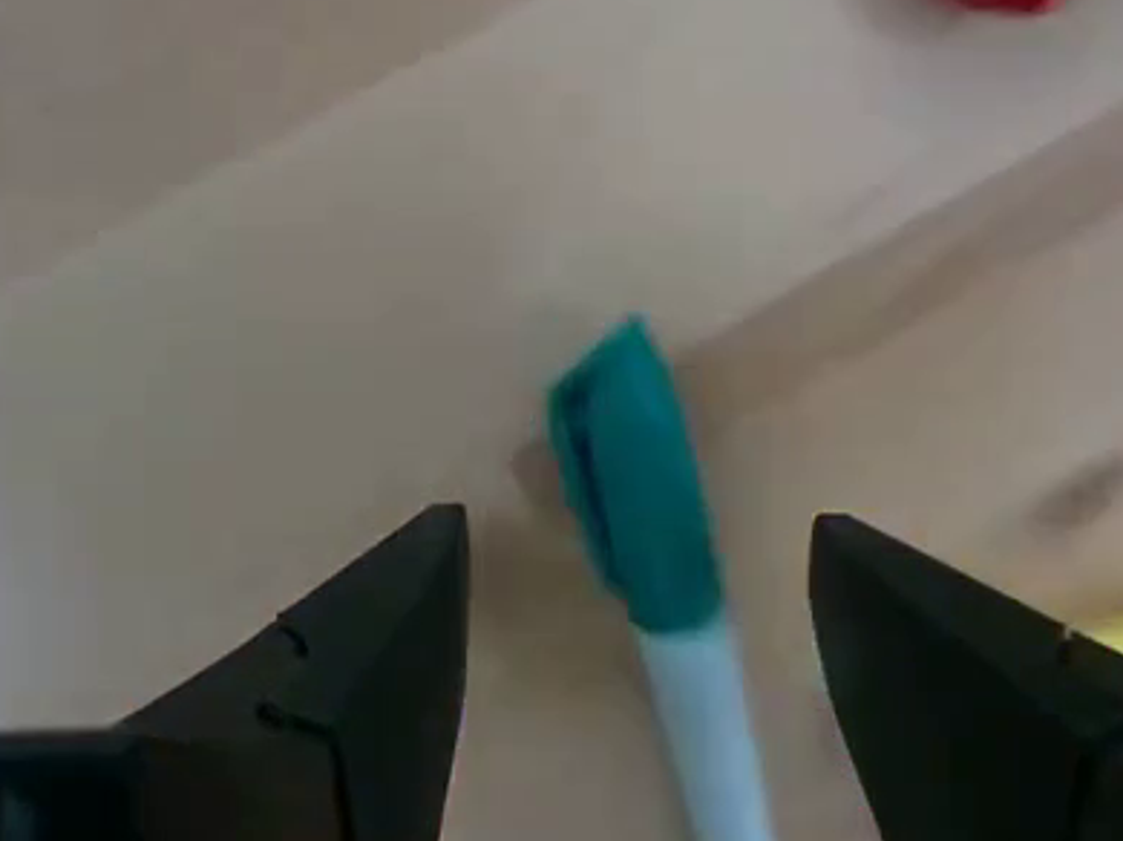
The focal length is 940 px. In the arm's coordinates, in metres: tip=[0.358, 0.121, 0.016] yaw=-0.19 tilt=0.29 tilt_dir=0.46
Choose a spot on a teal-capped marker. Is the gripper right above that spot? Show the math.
Teal-capped marker: pixel (634, 522)
Where the gripper would land: (653, 551)
Offset right in the image ≈ -0.003 m
Offset up in the image ≈ 0.005 m
Image right, in the arm's axes = (cos(yaw), sin(yaw)) = (cos(-0.19), sin(-0.19)) = (0.982, -0.189)
Image up, in the arm's axes = (-sin(yaw), cos(yaw)) = (0.189, 0.982)
Move = offset right × image right + offset up × image up = -0.003 × (0.982, -0.189) + 0.005 × (0.189, 0.982) = (-0.002, 0.005) m
Goal = tip + move = (0.358, 0.121) + (-0.002, 0.005) = (0.356, 0.126) m
Length of the move = √((-0.002)² + 0.005²) = 0.005 m
Lined up (within 0.02 m)? 0.005 < 0.02, so yes
